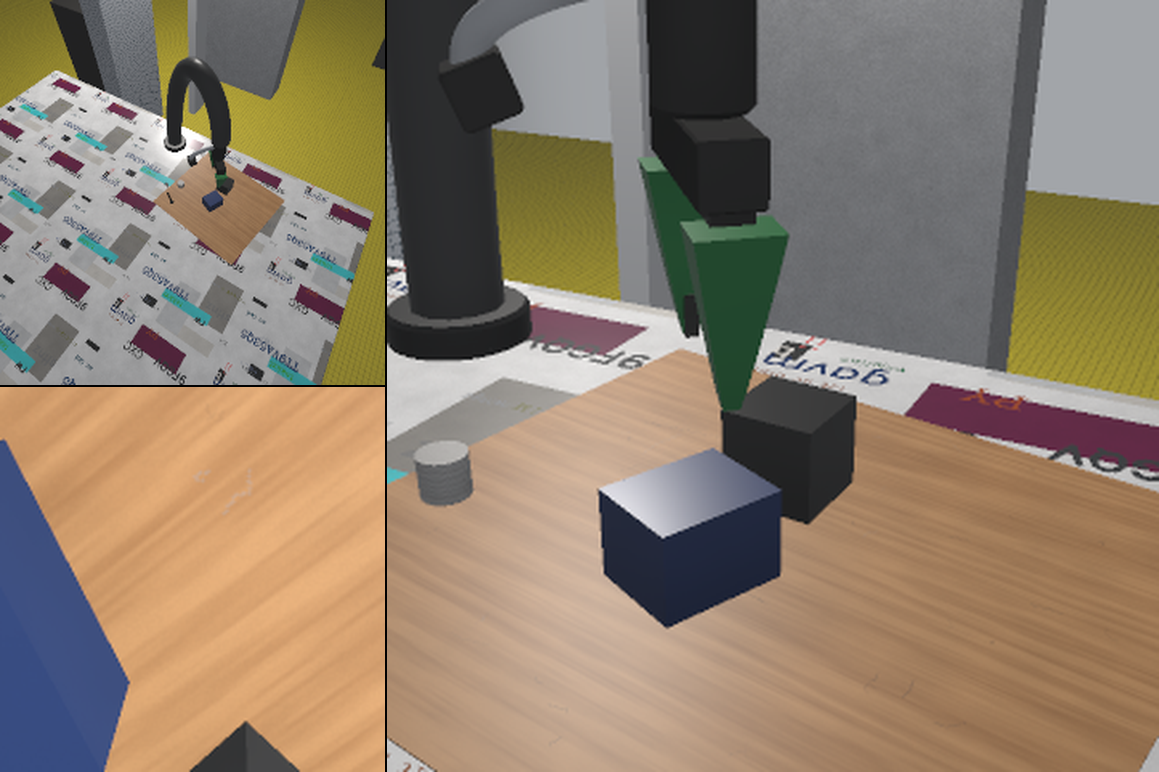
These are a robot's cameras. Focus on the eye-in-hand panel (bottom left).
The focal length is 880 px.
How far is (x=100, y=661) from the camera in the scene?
0.581 feet

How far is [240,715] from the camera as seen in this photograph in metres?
0.192

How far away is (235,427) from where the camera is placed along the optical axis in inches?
6.86

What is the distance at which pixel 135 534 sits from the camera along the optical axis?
0.181 metres

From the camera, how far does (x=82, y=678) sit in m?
0.162

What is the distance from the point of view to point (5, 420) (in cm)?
17.6

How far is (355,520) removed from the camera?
178 mm

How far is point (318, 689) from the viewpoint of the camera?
0.189m
